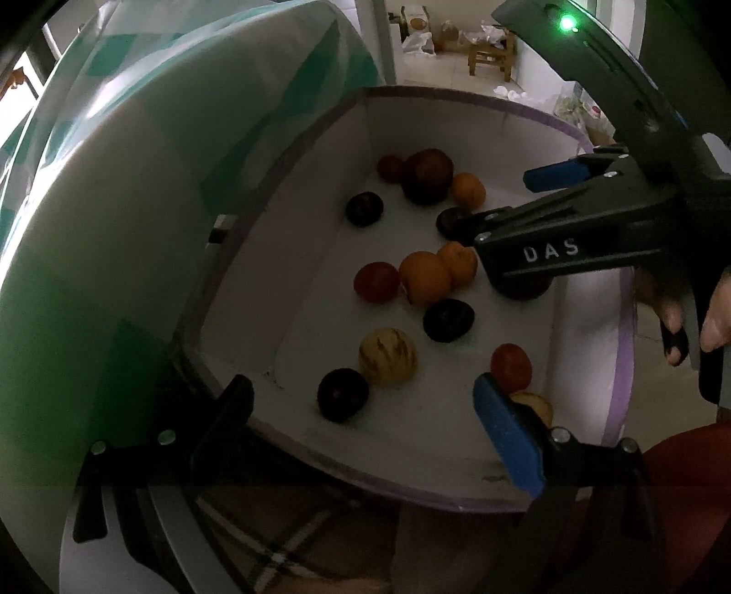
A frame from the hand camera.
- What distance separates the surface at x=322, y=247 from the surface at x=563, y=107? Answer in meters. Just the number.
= 1.370
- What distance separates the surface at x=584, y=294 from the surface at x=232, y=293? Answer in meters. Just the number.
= 0.282
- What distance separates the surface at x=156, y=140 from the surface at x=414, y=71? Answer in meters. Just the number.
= 2.063
